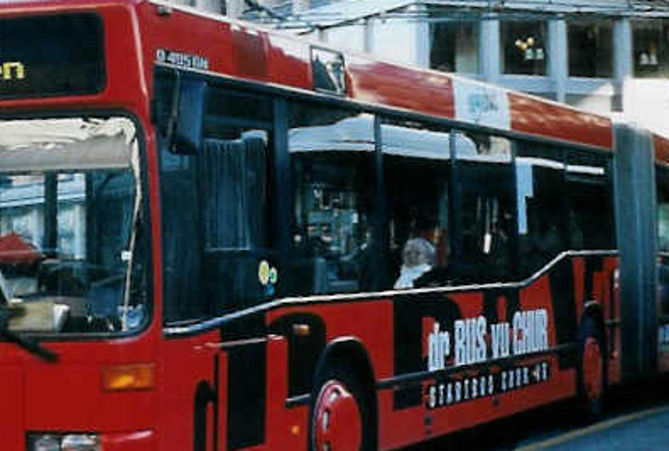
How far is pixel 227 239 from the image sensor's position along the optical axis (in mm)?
8693

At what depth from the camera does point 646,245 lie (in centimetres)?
1757

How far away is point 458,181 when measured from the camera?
12.2 metres

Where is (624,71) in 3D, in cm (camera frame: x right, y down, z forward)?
(700, -373, 4024)

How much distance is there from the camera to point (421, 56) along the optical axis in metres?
38.3

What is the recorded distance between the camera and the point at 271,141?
938 cm

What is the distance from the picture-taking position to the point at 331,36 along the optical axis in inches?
1612

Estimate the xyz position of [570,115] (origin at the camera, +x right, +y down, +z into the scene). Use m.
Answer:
(2.20, -1.03, 15.55)

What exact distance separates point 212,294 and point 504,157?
17.6 ft

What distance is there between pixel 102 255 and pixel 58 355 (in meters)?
0.52

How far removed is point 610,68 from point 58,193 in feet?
111

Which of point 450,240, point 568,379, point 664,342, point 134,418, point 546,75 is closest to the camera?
point 134,418

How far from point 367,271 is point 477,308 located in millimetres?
2312

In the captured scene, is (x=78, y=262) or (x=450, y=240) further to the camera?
(x=450, y=240)

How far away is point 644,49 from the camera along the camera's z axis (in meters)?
41.0

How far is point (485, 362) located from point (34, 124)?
5824 mm

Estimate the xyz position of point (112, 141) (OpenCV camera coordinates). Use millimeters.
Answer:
(-1070, -407, 7829)

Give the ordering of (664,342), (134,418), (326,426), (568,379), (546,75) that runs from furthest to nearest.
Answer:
(546,75) → (664,342) → (568,379) → (326,426) → (134,418)

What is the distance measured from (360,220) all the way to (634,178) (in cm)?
751

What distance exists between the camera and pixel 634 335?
1734 centimetres

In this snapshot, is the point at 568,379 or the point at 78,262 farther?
the point at 568,379

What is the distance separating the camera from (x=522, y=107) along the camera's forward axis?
14.1m

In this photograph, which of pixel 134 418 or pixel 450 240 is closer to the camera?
pixel 134 418
